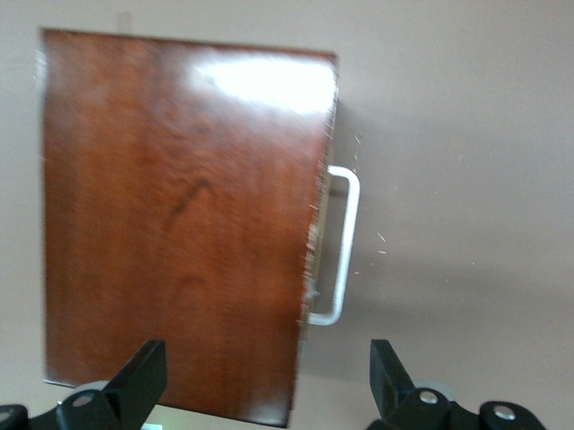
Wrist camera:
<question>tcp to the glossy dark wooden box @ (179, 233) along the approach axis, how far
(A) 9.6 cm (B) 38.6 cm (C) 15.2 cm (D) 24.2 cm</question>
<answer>C</answer>
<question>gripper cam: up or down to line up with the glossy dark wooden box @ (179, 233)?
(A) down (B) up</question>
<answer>B</answer>
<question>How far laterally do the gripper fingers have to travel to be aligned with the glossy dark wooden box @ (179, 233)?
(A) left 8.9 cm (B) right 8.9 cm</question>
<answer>A</answer>
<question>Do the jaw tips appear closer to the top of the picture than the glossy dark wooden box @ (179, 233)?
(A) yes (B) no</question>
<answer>B</answer>
